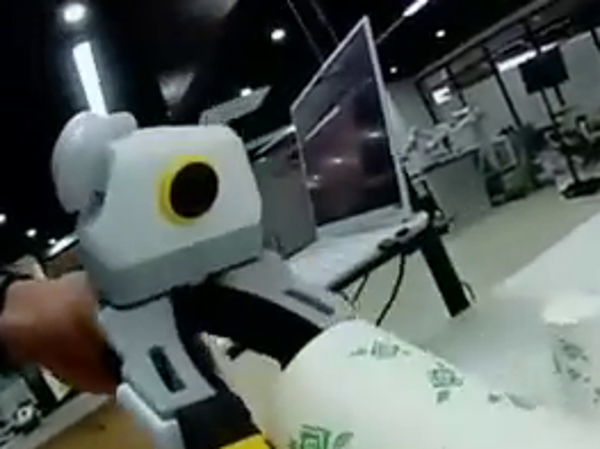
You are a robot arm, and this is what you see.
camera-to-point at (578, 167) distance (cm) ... 407.6
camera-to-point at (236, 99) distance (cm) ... 469.8
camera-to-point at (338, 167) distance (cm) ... 67.4
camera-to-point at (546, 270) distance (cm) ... 62.6
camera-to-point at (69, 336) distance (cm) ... 22.2
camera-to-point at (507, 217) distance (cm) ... 419.9
